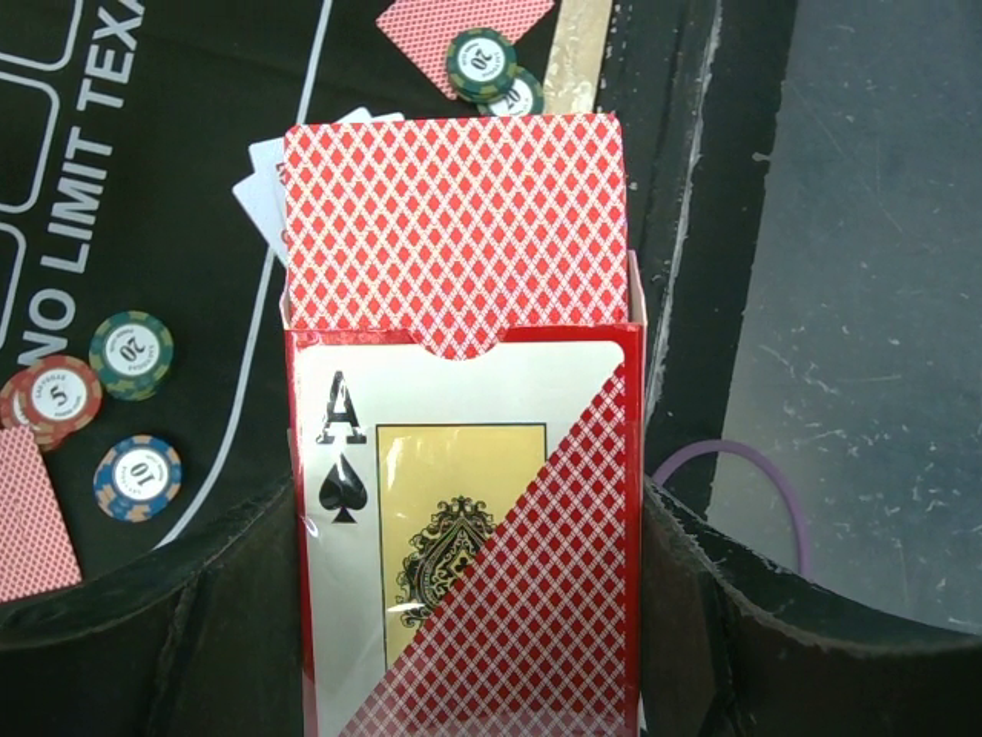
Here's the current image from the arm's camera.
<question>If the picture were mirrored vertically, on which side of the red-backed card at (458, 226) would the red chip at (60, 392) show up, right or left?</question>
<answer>left</answer>
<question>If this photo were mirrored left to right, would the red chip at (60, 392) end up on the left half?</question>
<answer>no</answer>
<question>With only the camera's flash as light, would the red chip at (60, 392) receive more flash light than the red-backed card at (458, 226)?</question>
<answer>no</answer>
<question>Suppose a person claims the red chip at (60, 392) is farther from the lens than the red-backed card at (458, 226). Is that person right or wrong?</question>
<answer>right</answer>
